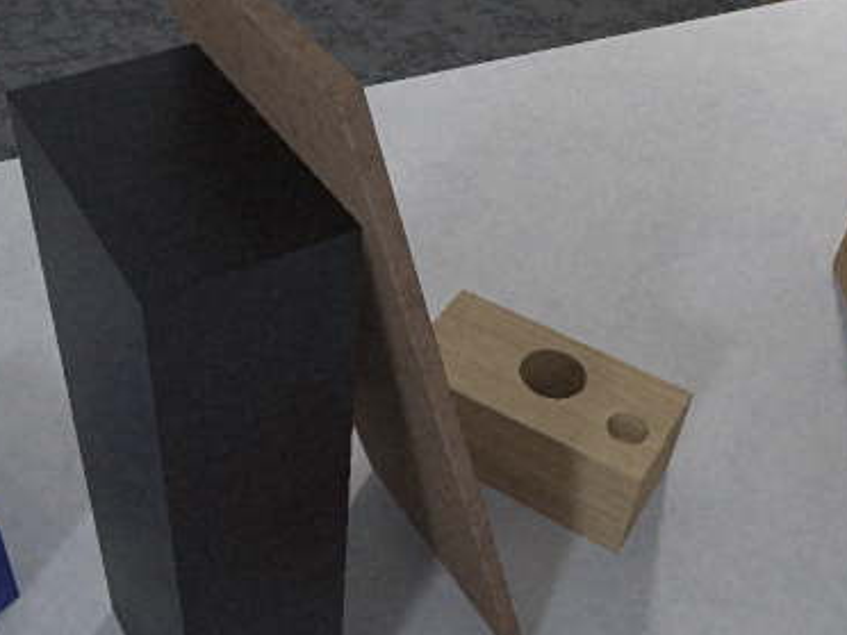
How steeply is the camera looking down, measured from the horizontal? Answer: 44 deg
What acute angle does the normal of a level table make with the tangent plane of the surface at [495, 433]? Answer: 0 deg
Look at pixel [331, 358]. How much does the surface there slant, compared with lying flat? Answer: 90 deg
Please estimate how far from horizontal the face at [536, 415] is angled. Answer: 1 deg
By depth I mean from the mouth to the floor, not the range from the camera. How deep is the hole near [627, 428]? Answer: 0.004 m
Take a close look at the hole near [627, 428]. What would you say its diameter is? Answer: 0.013 m
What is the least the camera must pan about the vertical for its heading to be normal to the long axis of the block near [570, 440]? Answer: 31 deg
